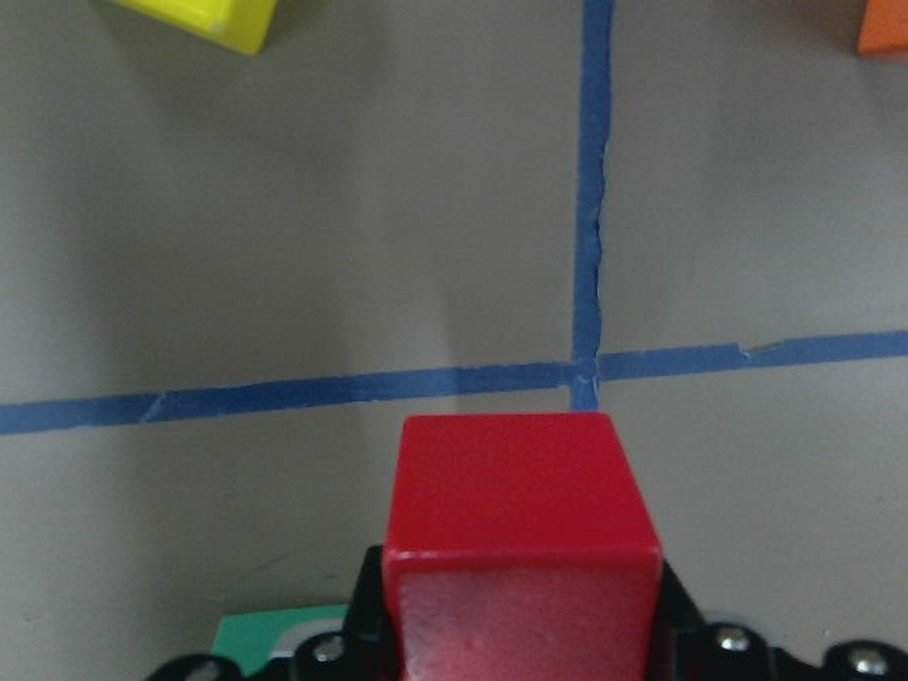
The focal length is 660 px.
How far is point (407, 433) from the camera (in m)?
0.154
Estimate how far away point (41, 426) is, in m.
0.204
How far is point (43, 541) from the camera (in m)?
0.215
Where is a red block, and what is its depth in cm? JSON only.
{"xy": [521, 566], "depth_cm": 11.9}
